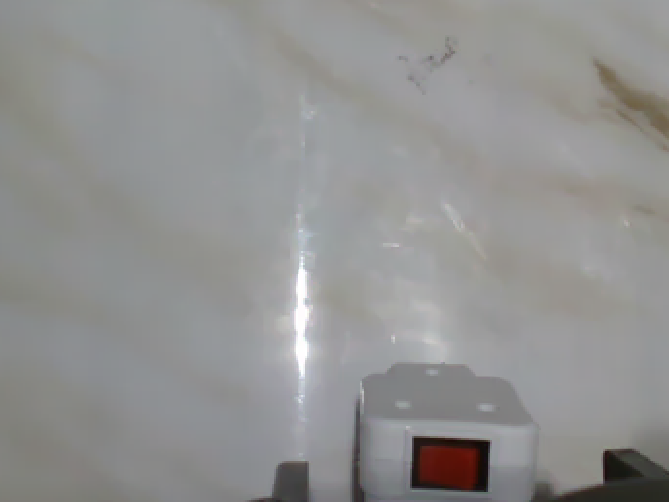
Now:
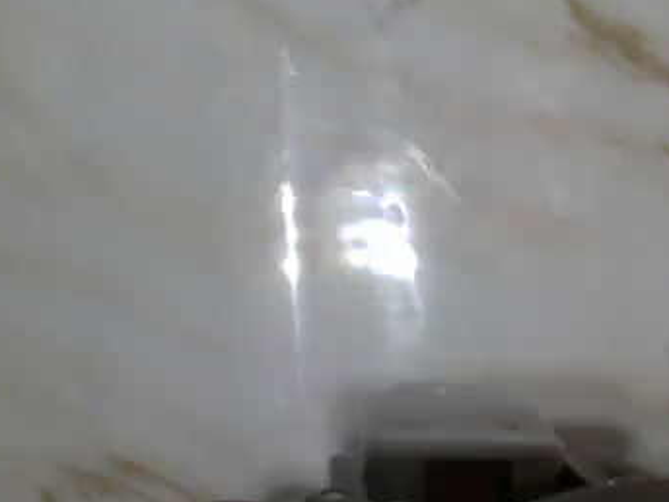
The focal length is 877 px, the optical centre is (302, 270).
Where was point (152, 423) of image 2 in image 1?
[150, 469]
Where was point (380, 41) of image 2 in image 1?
[410, 96]
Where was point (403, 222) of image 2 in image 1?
[425, 277]
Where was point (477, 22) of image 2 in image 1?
[508, 83]
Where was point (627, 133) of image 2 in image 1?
[655, 202]
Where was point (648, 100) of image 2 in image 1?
out of view
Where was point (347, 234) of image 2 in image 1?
[366, 285]
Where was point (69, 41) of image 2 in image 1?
[97, 74]
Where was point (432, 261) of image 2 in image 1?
[451, 318]
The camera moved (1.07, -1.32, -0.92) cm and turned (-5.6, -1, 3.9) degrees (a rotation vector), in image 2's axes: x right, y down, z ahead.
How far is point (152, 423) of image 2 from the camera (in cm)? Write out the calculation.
In image 1: (150, 469)
Lens distortion: small
Corrected for the turn = (150, 469) rotated by (5.6, 1, -3.9) degrees = (179, 389)
Disparity in y = 389 - 423 = -34 px
Pixels from centre = 389 - 270 = 119 px
Depth = (focal length * move down - pixels from centre * move ahead) / disparity = (877 * (-1.32) - 119 * (-0.92)) / (-34) = (-1157.64 - (-109.48)) / (-34) = -1048.16 / (-34) = 30.8 cm
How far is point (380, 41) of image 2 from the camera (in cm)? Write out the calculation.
In image 1: (410, 96)
Lens distortion: small
Corrected for the turn = (410, 96) rotated by (5.6, 1, -3.9) degrees = (413, -3)
Disparity in y = -3 - 41 = -44 px
Pixels from centre = -3 - 270 = -273 px
Depth = (focal length * move down - pixels from centre * move ahead) / disparity = (877 * (-1.32) - (-273) * (-0.92)) / (-44) = (-1157.64 - 251.16) / (-44) = -1408.8 / (-44) = 32.0 cm
